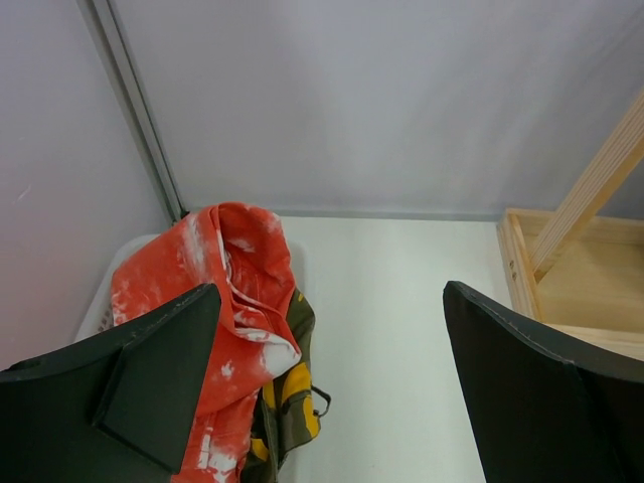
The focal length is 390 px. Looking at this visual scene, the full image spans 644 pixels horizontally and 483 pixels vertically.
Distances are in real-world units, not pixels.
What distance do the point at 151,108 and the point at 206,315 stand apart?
0.538 meters

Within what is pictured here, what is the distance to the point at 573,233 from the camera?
1.632 feet

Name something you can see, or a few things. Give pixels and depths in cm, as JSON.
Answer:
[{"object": "white plastic basket", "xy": [97, 311], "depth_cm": 46.2}]

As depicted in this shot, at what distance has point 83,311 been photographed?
471 mm

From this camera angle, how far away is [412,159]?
64.8 centimetres

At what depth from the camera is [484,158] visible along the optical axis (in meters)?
0.647

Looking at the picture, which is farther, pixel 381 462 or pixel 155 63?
pixel 155 63

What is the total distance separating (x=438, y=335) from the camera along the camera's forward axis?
22.16 inches

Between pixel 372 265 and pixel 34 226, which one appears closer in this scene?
pixel 34 226

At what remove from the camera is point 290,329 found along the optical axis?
42.8 centimetres

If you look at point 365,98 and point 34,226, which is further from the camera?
point 365,98

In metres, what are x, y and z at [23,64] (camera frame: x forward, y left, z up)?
(0.364, 0.284, 0.166)

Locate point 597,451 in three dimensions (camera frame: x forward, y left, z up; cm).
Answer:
(6.4, -4.5, -3.5)

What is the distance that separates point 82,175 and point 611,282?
2.549 feet

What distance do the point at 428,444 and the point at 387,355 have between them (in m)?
0.119

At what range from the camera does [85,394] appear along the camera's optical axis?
0.232 ft

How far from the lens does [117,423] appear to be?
8.1 cm

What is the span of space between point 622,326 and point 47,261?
0.753 meters
